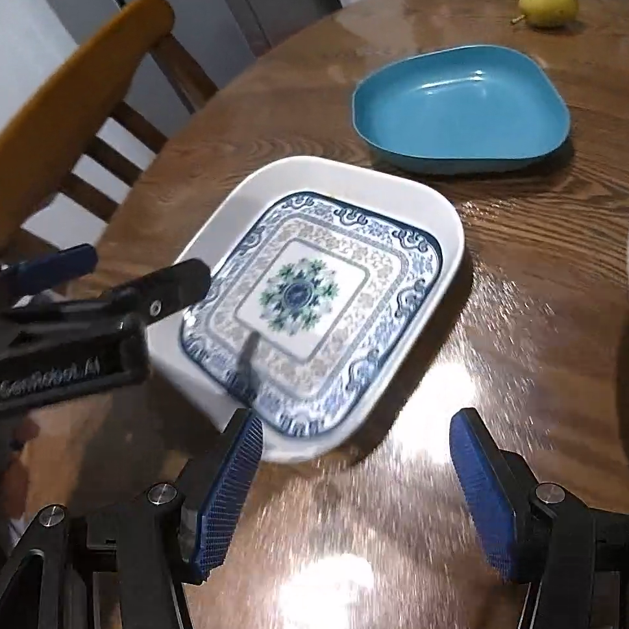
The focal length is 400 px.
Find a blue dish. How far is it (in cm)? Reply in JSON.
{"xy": [481, 106], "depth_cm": 23.6}
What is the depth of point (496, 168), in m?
0.192
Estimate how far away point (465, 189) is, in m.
0.210
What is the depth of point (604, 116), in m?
0.211
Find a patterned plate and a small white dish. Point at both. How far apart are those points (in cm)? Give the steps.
Patterned plate: at (301, 317), depth ≈ 19.5 cm
Small white dish: at (333, 262), depth ≈ 20.5 cm
Offset across the image ≈ 3.2 cm
Depth offset = 20.5 − 19.5 = 1.0 cm
Total distance = √(offset across the image² + depth offset²) = √(3.2² + 1.0²) = 3.4 cm
